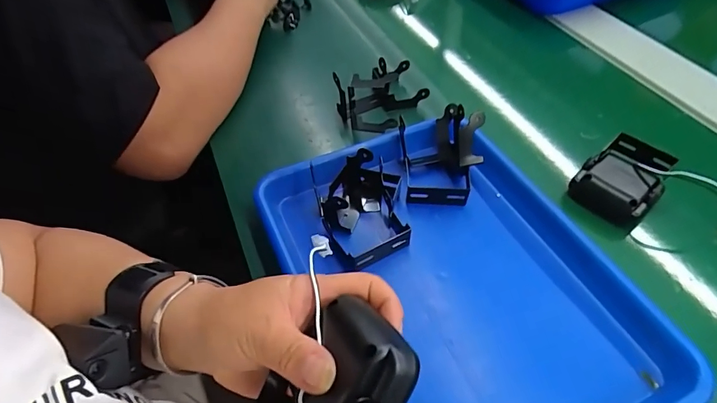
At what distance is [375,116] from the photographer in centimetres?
51.2

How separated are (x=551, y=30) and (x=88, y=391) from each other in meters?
0.778

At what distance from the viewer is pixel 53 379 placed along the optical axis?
209 millimetres

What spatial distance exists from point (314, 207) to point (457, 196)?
0.478 ft

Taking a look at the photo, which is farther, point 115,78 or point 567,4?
point 567,4

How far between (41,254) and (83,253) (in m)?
0.028

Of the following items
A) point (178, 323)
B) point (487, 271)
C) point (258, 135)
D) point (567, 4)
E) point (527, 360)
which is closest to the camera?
point (178, 323)

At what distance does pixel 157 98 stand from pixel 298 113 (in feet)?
0.531

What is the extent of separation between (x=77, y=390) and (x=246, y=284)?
9.7 cm

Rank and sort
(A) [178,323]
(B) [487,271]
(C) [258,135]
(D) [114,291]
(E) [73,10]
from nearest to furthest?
(A) [178,323] → (D) [114,291] → (B) [487,271] → (E) [73,10] → (C) [258,135]

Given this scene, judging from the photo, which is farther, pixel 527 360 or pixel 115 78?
pixel 115 78

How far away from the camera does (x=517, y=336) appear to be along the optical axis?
0.339m

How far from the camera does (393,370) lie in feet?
0.604

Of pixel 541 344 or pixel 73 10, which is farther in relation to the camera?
pixel 73 10

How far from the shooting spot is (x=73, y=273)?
308mm

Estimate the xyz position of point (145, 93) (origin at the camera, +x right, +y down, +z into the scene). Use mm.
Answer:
(-228, -116, 451)

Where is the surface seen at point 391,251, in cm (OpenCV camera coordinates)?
(3.0, 4.5, 37.8)

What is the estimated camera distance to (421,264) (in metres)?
0.383

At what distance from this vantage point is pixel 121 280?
28.2cm

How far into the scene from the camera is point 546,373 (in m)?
0.321

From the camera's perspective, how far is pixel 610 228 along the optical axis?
0.427 metres

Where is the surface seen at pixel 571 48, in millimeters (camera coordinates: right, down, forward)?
(341, -246, 675)

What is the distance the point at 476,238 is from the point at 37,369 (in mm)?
335
